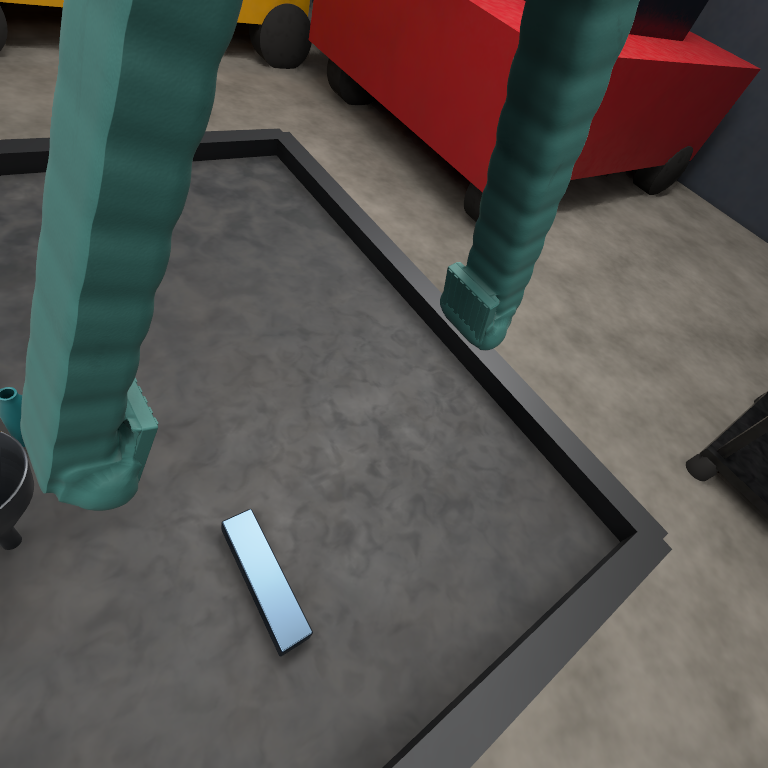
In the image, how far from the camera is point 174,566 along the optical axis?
47.6 cm

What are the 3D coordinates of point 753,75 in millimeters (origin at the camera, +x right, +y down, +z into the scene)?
(2518, -2103, 3280)

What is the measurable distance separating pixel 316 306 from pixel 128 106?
2.204 feet

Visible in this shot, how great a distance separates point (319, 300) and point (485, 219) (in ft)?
1.805

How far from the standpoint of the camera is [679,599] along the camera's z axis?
1.589 m

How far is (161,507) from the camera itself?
50.7 centimetres

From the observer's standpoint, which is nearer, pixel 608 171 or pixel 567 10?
pixel 567 10

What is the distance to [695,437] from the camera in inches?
83.31

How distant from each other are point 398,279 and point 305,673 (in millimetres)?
592

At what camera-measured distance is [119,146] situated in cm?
9.8

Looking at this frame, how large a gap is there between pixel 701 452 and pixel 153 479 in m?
2.082

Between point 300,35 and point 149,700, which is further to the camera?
point 300,35

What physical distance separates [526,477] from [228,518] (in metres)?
0.391

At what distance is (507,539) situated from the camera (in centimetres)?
59.2

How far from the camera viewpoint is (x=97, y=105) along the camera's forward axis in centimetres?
9.4

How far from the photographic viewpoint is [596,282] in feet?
8.924

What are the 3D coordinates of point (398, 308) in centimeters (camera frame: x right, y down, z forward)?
(2.4, -12.7, 80.8)

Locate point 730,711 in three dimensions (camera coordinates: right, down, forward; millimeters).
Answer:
(1009, 954, 1402)

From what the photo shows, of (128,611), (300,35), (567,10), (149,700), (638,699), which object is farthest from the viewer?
(300,35)

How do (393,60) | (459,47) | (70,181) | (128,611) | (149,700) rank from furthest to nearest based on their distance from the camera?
(393,60), (459,47), (128,611), (149,700), (70,181)

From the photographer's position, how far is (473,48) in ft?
7.424

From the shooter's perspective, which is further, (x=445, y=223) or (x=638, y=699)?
(x=445, y=223)

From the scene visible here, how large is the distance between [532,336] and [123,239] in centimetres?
228.2
